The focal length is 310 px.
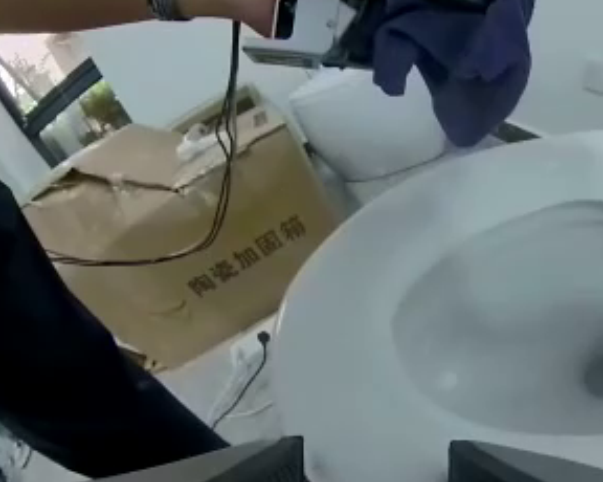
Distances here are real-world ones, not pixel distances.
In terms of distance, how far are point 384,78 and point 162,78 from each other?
1.755 m

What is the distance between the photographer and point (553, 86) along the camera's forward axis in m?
0.744

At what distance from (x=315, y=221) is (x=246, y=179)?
20.6 cm

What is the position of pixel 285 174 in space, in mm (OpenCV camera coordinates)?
(-39, -157, 771)

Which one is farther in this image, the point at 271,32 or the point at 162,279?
the point at 162,279

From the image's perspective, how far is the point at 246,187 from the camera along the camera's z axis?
0.765 metres

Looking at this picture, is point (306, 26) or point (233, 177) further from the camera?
point (233, 177)

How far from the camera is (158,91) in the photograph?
1635mm

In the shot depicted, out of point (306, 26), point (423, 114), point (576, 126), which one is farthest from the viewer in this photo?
point (423, 114)

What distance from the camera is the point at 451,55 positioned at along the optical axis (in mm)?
190

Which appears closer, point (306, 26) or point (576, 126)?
point (306, 26)

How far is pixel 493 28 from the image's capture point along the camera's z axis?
0.164 meters

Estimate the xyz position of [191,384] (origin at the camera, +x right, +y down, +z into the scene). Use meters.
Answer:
(-0.332, 0.401, 0.867)

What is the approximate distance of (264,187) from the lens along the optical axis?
2.540 ft

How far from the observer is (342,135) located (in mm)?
1202

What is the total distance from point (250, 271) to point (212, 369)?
12.02 inches

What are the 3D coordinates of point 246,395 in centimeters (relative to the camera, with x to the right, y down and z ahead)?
(-14.9, 37.3, 73.8)

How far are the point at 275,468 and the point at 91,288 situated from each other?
0.891 meters

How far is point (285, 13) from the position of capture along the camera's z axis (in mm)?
200

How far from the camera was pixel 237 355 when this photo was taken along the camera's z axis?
2.787 feet

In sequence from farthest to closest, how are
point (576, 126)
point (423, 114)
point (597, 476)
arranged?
point (423, 114) > point (576, 126) > point (597, 476)

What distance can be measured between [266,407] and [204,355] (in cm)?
33.2

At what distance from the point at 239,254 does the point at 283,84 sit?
1183 mm
